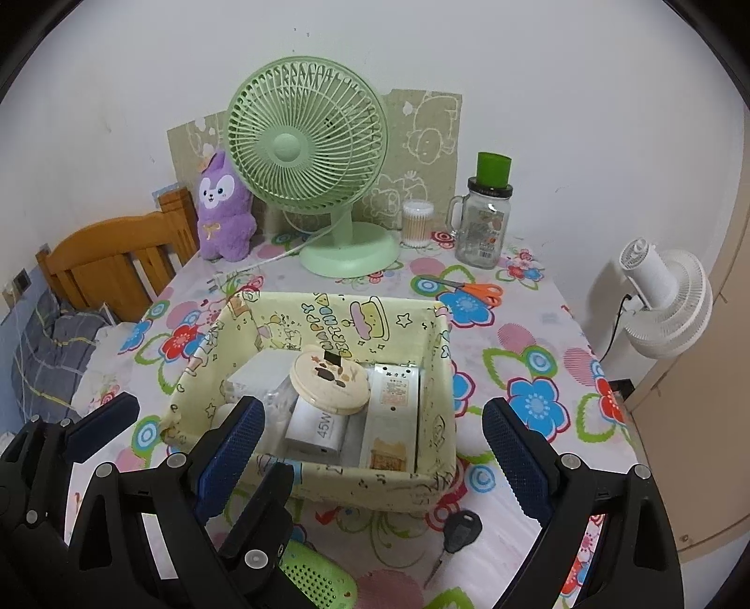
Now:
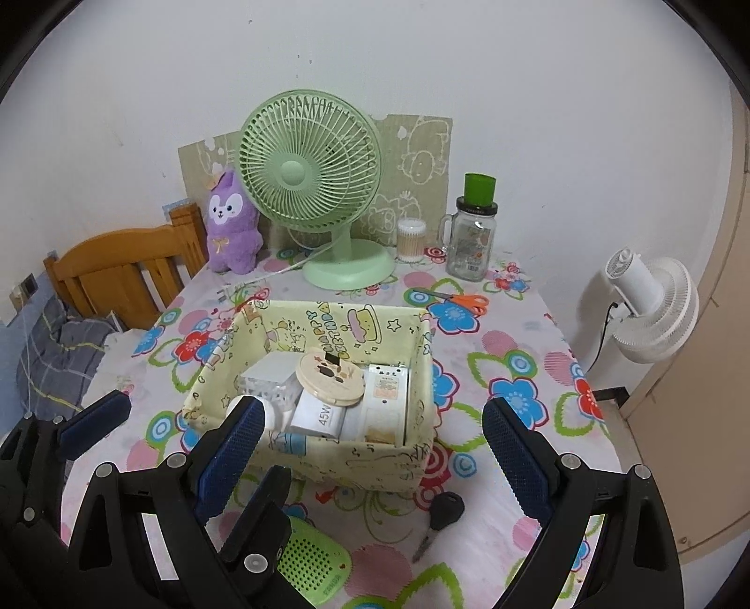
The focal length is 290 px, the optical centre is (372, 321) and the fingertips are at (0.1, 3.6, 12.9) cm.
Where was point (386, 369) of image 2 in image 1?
[394, 370]
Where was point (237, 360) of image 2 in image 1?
[223, 361]
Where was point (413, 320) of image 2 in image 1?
[427, 315]
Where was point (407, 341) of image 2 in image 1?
[419, 338]
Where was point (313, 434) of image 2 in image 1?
[311, 449]
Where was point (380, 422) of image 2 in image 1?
[388, 432]
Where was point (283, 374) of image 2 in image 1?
[276, 378]
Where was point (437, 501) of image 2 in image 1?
[451, 521]
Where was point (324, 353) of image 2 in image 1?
[323, 352]
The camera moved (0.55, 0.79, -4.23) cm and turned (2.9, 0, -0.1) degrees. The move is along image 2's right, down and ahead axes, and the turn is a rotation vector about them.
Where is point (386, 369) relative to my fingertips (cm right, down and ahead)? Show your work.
Same point in image 1: (394, 370)
Lens distortion: small
Corrected for the turn = (394, 370) rotated by (-2.9, 0, 0.1) degrees = (394, 385)
Shift in y = 385 - 369 = 16 px
Pixels from centre = 385 - 321 = 64 px
Depth = (focal length * move down - pixels from centre * move ahead) / shift = (290 * 0.79 - 64 * (-4.23)) / 16 = (229.1 - (-270.72)) / 16 = 499.82 / 16 = 31.2 cm
Right of the camera = (x - centre x) * depth / focal length = (386 - 372) * 31.2 / 290 = 1.5 cm
Down from the camera = (y - centre y) * depth / focal length = (369 - 321) * 31.2 / 290 = 5.2 cm
Offset = (right, down, depth) - fingertips = (1.5, 5.2, 31.2) - (0.1, 3.6, 12.9) = (1.4, 1.6, 18.3) cm
Between the fingers? no
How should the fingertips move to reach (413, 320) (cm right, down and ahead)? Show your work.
Same point in image 1: (427, 315)
Lens distortion: small
Corrected for the turn = (427, 315) rotated by (-2.9, 0, 0.1) degrees = (427, 330)
Shift in x = 427 - 413 = 14 px
Pixels from centre = 427 - 372 = 55 px
Depth = (focal length * move right - pixels from centre * move ahead) / shift = (290 * 0.55 - 55 * (-4.23)) / 14 = (159.5 - (-232.65)) / 14 = 392.15 / 14 = 28.0 cm
Right of the camera = (x - centre x) * depth / focal length = (413 - 372) * 28.0 / 290 = 4.0 cm
Down from the camera = (y - centre y) * depth / focal length = (320 - 321) * 28.0 / 290 = -0.1 cm
Offset = (right, down, depth) - fingertips = (4.0, -0.1, 28.0) - (0.1, 3.6, 12.9) = (3.9, -3.7, 15.1) cm
Between the fingers? no
